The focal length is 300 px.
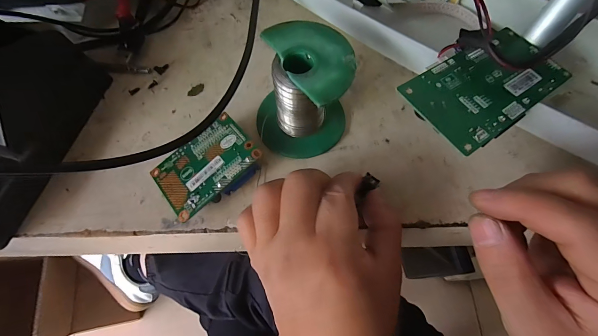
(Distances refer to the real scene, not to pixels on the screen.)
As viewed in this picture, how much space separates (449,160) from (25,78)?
300 mm

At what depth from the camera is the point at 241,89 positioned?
25.3 centimetres

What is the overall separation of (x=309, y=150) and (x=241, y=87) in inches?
3.23

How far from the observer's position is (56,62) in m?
0.219

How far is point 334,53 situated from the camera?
0.184m

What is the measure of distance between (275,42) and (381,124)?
106 millimetres

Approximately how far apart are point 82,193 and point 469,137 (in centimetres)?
26.0

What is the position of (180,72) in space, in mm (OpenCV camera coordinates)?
(-103, -83, 262)

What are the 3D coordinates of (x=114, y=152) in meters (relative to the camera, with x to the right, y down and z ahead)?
(-0.139, -0.012, 0.231)

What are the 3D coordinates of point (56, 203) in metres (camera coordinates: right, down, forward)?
(-0.173, 0.025, 0.219)

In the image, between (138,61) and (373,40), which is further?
(138,61)

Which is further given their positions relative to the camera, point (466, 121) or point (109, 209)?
point (109, 209)

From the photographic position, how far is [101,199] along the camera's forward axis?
0.721ft

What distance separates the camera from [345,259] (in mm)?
148

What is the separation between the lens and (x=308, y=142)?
23.3 cm

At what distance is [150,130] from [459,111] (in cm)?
22.3

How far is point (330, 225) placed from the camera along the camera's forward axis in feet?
0.524

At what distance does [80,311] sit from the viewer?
657 mm

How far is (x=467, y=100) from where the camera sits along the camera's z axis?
17.0 centimetres

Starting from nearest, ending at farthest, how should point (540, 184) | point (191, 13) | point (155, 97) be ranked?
point (540, 184), point (155, 97), point (191, 13)

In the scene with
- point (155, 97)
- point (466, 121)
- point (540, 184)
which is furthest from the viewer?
point (155, 97)

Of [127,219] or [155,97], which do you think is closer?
[127,219]

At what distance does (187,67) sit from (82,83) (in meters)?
0.079
